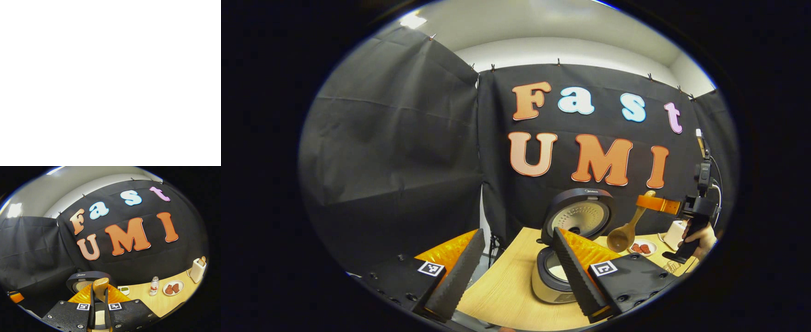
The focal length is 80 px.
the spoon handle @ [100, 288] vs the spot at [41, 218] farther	The spot at [41, 218]
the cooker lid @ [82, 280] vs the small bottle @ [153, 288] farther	The small bottle
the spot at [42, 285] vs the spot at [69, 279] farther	The spot at [42, 285]
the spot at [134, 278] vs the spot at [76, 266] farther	The spot at [76, 266]
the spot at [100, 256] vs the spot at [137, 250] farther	The spot at [100, 256]
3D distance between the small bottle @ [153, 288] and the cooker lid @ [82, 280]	0.46 m
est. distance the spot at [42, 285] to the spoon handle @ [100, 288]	0.81 m
